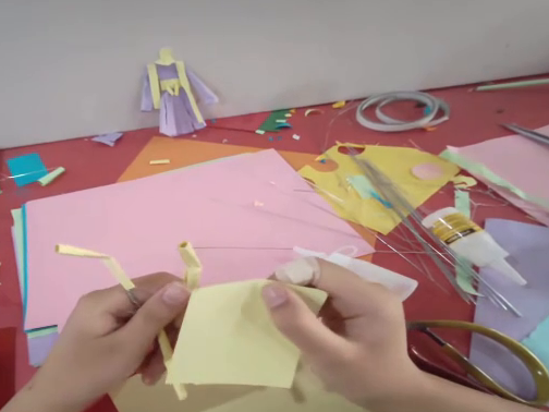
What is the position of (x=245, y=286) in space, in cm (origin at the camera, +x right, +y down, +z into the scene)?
(-1.4, 5.5, 17.1)

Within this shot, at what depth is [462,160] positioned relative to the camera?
443 mm

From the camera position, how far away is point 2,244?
1.030 ft

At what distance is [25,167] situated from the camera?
41.4cm

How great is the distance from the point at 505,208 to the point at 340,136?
0.663 ft

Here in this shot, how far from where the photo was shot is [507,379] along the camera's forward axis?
0.253m

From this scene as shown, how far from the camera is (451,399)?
0.601 ft

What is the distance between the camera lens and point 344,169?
429 mm

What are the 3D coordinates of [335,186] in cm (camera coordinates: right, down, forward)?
(6.0, -2.3, 40.6)

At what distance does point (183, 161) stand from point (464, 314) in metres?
0.349

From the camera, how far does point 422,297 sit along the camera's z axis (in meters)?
0.304

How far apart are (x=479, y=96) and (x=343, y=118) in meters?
0.180

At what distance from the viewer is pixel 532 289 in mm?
317

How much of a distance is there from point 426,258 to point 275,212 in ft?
0.483

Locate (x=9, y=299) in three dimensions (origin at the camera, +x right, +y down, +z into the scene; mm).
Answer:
(-249, 111, 264)

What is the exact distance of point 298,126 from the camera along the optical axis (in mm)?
500

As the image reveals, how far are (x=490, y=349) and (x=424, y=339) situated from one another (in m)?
0.052

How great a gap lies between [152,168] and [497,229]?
1.191 feet
